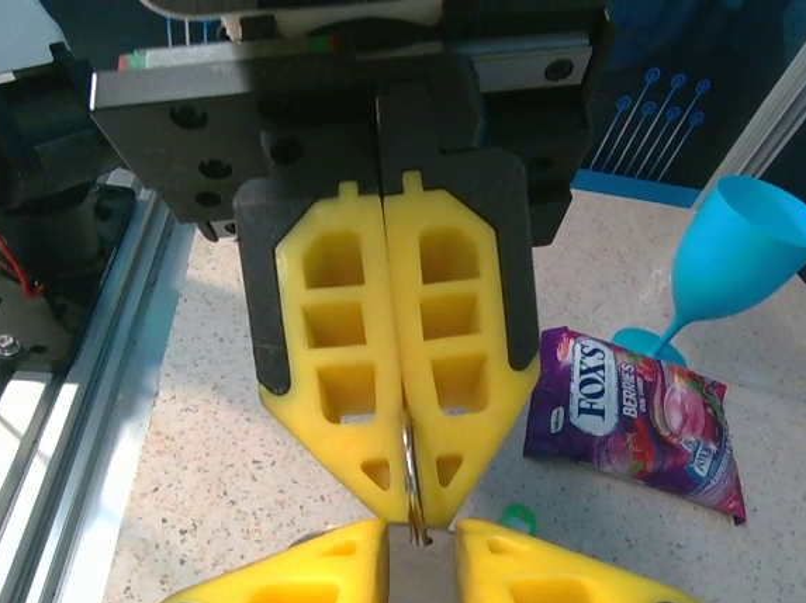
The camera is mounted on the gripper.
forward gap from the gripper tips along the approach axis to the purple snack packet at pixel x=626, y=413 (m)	0.272
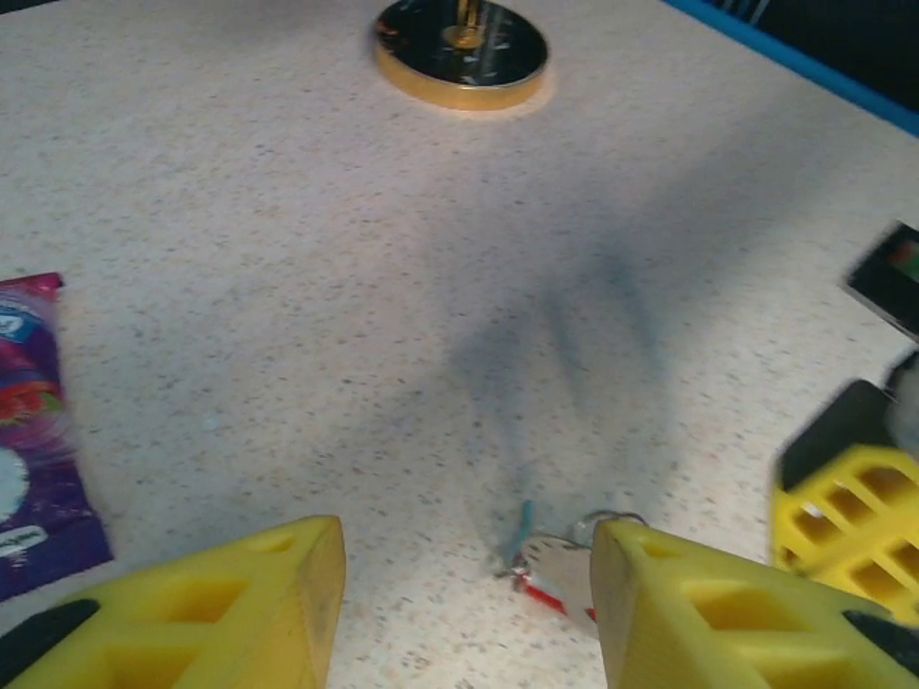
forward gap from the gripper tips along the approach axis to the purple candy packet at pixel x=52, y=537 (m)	0.100
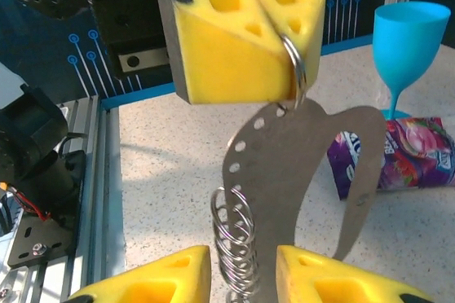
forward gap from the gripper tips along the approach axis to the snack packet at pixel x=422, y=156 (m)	0.264
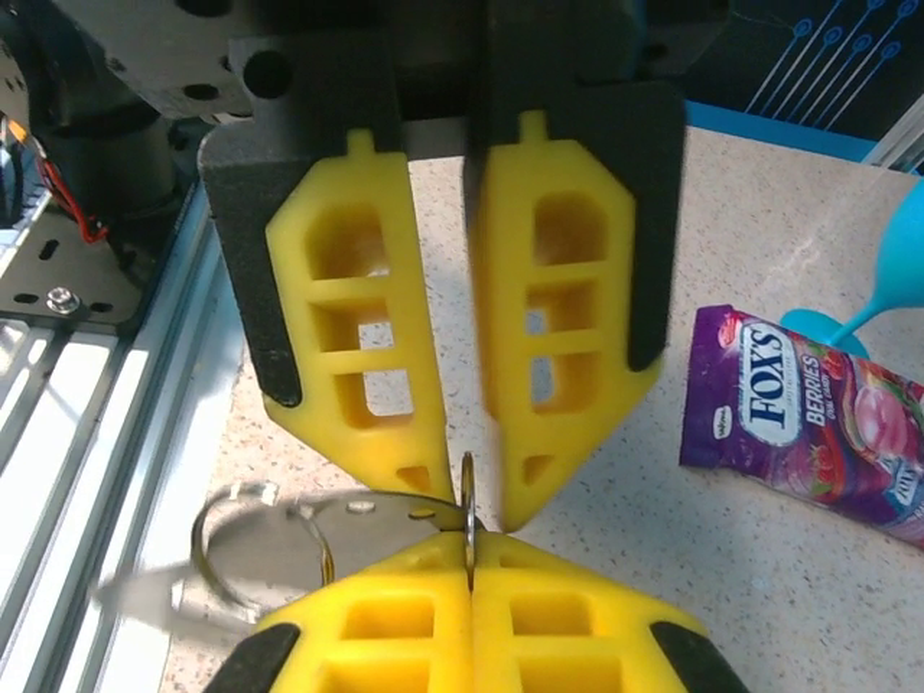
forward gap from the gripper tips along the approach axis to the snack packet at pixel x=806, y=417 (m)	0.214
